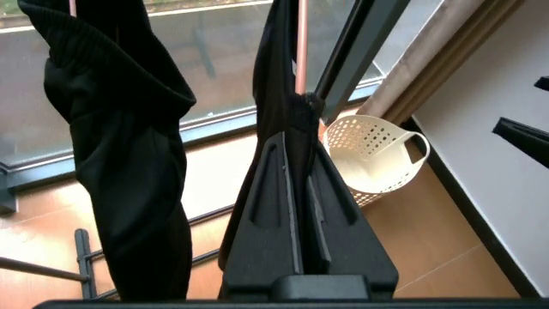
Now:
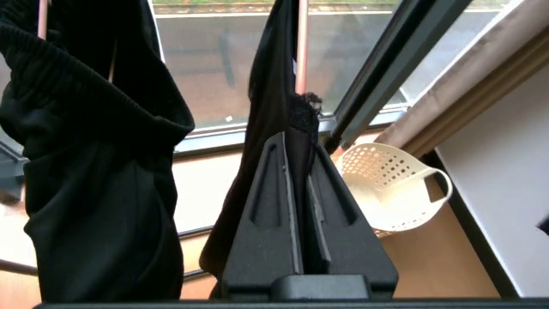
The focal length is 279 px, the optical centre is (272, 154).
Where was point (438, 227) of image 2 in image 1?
[421, 184]
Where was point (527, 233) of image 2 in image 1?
[499, 181]
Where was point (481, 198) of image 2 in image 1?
[457, 156]
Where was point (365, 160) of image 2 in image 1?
[349, 133]
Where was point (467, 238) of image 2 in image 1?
[449, 194]
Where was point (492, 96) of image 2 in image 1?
[457, 58]
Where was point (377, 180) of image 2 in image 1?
[361, 151]
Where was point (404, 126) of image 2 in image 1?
[381, 97]
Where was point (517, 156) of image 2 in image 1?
[484, 112]
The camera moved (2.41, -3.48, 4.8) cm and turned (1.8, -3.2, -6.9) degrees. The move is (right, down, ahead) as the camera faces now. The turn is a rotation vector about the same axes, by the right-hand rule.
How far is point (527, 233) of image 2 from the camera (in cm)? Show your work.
Match in image 1: (499, 181)
Lens distortion: too large to triangulate
Depth by eye ≈ 102.3 cm
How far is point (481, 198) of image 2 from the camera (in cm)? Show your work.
Match in image 1: (457, 156)
Lens distortion: small
Without the rotation = (457, 156) rotated by (-1.8, 3.2, 6.9) degrees = (478, 189)
Shift in y = 189 − 198 = -9 px, too small to triangulate
Depth by eye ≈ 116.6 cm
